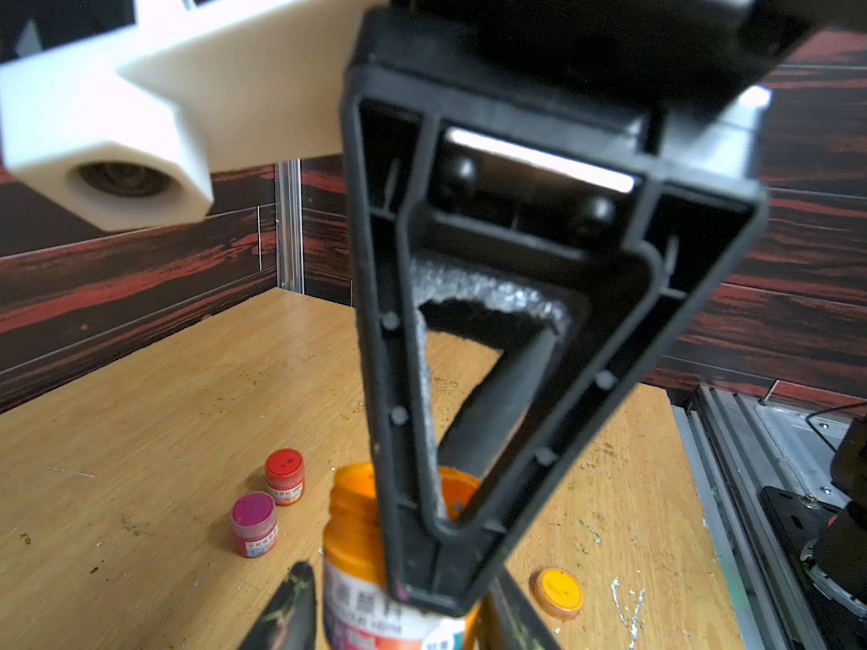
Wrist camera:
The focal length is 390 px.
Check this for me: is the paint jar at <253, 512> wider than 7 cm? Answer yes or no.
No
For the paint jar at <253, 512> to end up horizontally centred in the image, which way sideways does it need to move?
Right
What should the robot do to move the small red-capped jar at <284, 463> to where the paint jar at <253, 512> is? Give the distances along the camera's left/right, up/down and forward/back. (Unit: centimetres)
1.1 cm to the left, 2.3 cm down, 4.5 cm back
